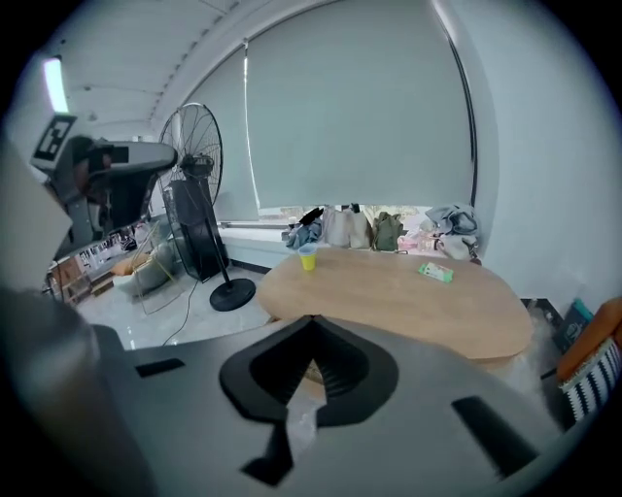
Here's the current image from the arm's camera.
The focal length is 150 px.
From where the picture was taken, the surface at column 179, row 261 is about 1616 mm away.
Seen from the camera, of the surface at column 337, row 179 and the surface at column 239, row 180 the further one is the surface at column 239, row 180.
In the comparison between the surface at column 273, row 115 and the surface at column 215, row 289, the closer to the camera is the surface at column 273, row 115.
